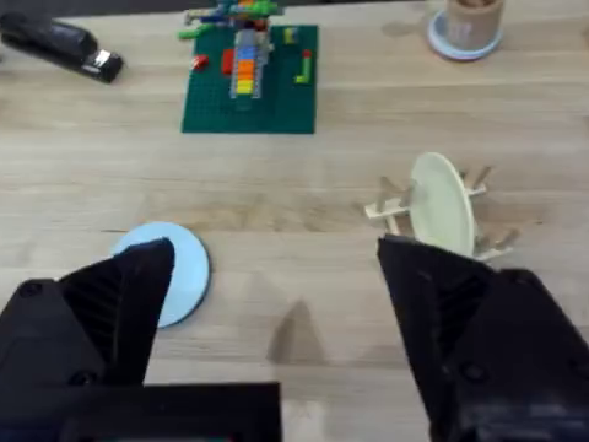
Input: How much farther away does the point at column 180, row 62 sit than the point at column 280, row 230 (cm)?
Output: 8.7
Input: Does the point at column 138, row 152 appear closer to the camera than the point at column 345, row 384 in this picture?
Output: No
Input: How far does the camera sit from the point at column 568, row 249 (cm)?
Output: 46.2
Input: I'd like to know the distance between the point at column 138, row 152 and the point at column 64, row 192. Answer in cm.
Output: 9.7
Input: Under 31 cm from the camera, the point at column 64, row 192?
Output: No
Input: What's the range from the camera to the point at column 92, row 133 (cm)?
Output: 54.4
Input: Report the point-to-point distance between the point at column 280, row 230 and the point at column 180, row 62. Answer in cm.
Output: 26.8
